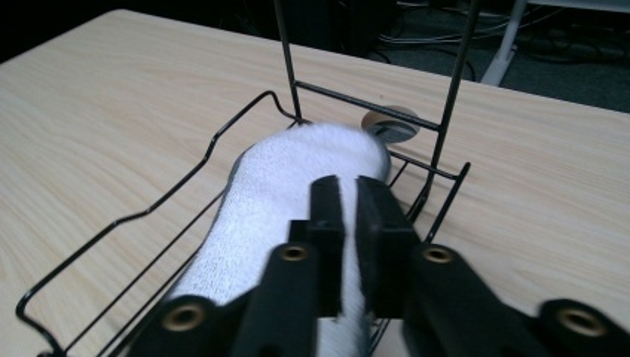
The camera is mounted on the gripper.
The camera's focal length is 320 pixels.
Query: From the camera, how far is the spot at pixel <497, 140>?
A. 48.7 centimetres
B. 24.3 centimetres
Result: B
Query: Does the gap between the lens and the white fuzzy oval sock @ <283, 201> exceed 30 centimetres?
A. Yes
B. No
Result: B
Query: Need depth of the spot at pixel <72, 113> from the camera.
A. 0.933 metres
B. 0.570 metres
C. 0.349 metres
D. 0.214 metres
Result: C
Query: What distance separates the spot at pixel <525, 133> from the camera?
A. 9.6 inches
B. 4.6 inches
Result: A
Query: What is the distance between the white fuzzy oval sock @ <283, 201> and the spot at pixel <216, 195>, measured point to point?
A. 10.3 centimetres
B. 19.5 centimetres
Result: A
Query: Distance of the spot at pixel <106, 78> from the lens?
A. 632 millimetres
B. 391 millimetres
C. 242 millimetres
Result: B
